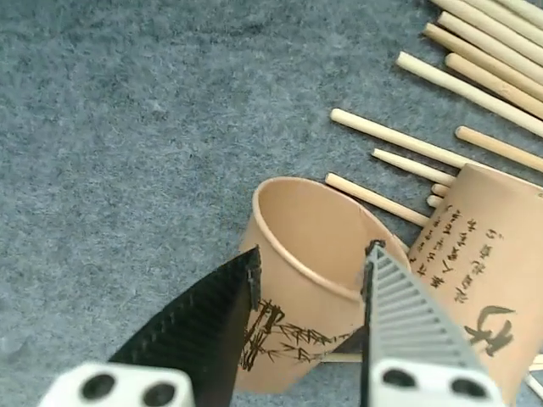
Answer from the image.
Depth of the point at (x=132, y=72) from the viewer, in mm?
approx. 176 mm
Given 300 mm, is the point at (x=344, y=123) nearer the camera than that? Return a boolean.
true
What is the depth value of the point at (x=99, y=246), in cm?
approx. 21.7 cm
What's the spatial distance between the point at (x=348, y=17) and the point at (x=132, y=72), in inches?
approx. 3.9 in
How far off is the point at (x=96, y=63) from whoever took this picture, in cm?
approx. 17.5 cm
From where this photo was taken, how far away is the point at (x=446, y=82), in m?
approx. 0.167 m
